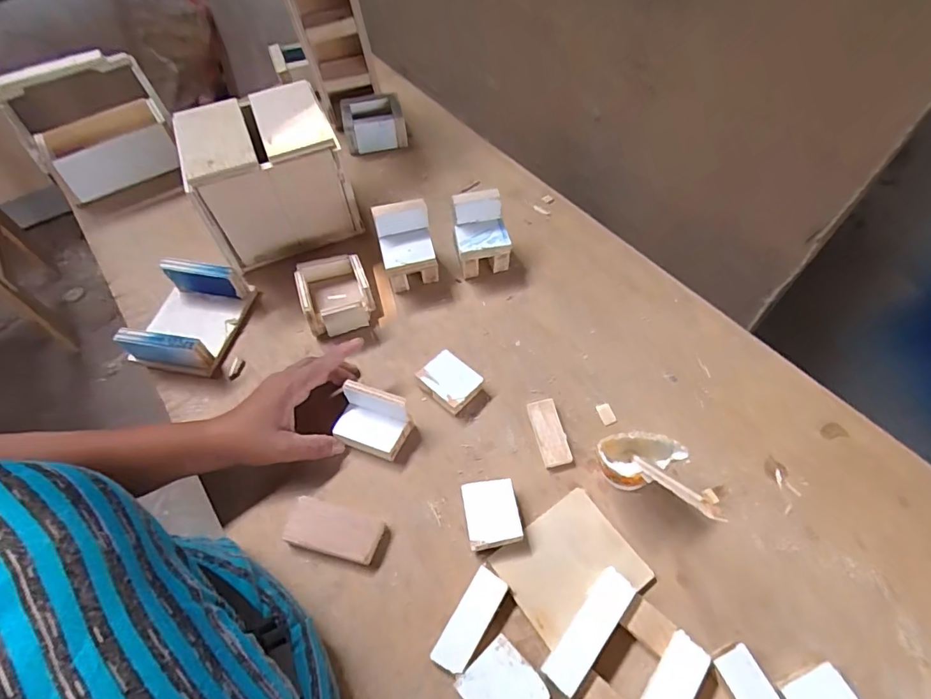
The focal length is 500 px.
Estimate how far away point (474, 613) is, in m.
0.39
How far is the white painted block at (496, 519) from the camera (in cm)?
42.8
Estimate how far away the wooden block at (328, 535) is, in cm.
42.7
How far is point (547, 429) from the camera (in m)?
0.47
